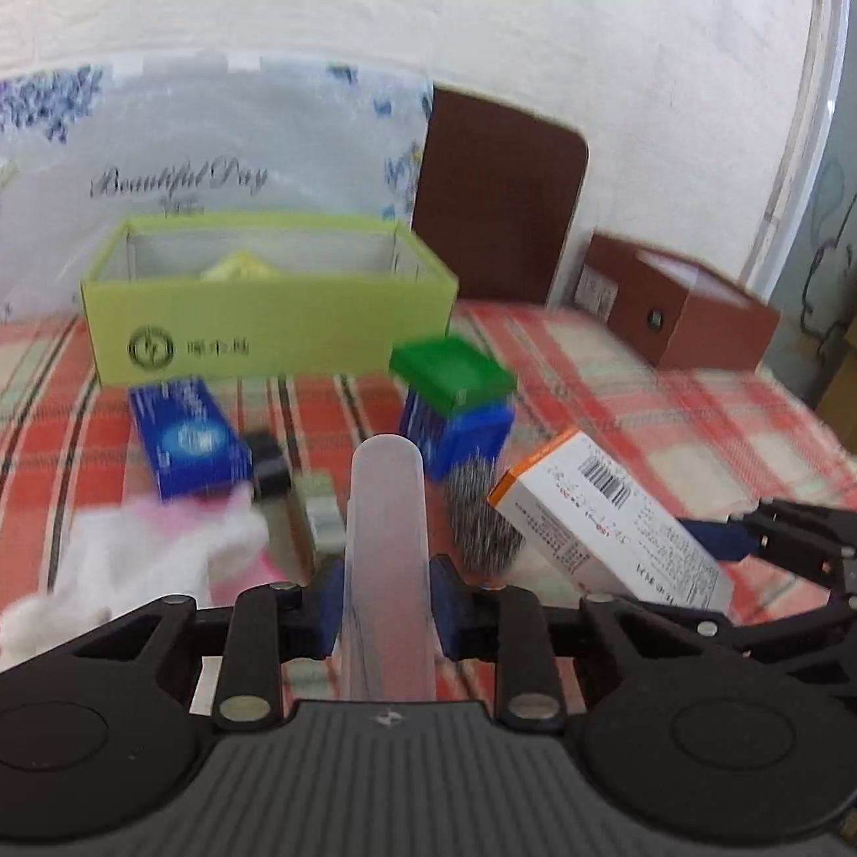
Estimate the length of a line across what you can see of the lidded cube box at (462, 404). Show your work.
Physical size ≈ 7.2 cm
Edges: (402, 414), (507, 398)
Size in pixels = sqrt((507 - 402)^2 + (414 - 398)^2) = 106 px
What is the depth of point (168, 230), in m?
0.405
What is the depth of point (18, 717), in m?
0.045
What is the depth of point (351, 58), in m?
0.369
